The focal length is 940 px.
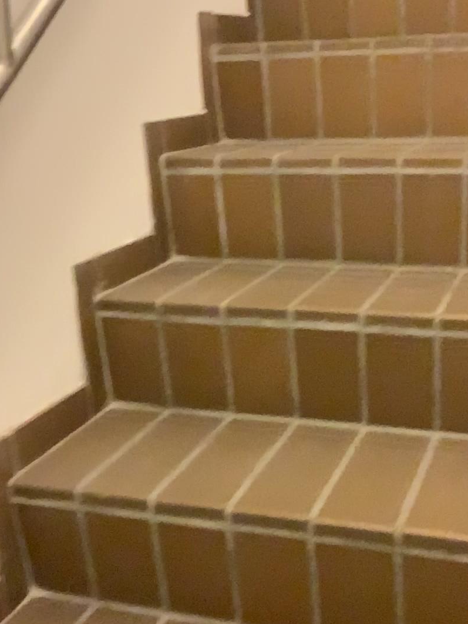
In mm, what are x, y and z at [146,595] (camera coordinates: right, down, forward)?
(-118, 383, 1265)

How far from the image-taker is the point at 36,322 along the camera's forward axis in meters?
1.33

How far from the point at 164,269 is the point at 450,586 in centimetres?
73

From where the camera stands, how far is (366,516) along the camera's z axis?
3.68 ft

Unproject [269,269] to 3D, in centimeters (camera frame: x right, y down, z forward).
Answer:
(6, -7, 155)

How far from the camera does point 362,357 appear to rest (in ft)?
4.47

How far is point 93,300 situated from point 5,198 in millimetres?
248

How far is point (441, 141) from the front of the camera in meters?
1.59

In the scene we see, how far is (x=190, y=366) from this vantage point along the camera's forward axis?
1.47m

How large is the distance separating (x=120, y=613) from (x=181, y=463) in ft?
0.71

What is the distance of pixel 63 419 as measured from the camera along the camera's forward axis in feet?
4.57

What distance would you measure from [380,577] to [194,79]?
1.06 m

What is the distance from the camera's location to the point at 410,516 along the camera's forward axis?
1.11 meters

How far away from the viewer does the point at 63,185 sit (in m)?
1.38

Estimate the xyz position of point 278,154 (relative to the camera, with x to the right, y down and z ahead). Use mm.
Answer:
(78, -271, 1645)

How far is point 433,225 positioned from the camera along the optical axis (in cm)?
154
